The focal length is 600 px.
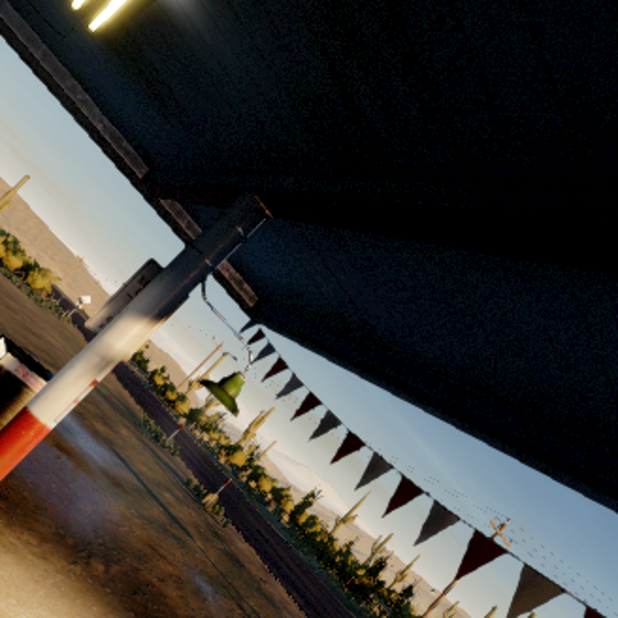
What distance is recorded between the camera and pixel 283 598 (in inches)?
578

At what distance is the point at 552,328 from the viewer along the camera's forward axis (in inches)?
141

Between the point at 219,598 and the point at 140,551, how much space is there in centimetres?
192

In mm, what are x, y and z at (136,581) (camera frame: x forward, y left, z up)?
(7900, 2420, -3806)

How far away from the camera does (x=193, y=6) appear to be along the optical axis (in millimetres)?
4154

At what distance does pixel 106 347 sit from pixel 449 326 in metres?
2.73

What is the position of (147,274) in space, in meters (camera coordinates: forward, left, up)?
(5.22, 1.36, 0.25)

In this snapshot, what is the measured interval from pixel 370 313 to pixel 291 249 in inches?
43.0

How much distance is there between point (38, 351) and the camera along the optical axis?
817 inches

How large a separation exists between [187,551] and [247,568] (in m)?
3.66

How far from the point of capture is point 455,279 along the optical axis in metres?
4.10

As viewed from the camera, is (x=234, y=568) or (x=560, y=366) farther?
(x=234, y=568)

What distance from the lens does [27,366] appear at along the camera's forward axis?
5304mm

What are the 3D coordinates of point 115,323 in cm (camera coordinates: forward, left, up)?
(495, 156, -15)

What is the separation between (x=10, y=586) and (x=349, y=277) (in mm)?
4371

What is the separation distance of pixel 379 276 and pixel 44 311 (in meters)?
36.8

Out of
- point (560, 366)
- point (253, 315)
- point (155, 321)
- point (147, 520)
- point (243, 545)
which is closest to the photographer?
point (560, 366)

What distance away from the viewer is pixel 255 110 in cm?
457

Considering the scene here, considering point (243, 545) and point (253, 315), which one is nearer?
point (253, 315)

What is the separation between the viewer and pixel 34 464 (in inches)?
363

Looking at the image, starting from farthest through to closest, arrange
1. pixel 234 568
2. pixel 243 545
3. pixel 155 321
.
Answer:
pixel 243 545 > pixel 234 568 > pixel 155 321

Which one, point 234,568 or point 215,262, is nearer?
point 215,262

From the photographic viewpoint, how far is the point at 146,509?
1203 centimetres
